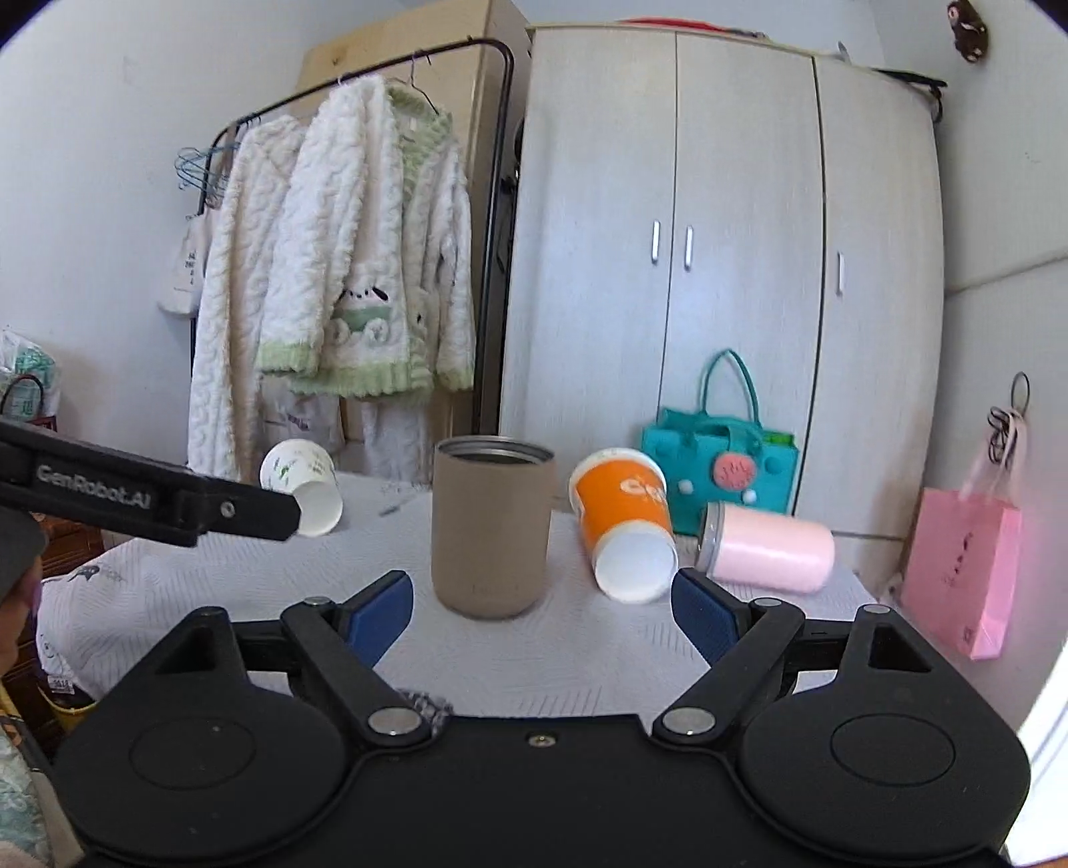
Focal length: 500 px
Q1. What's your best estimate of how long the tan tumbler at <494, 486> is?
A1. 0.118 m

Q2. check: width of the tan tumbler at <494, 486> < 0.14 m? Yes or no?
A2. yes

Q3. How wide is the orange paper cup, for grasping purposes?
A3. 0.066 m

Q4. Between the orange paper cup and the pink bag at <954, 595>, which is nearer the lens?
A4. the orange paper cup

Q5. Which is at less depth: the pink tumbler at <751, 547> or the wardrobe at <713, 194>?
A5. the pink tumbler

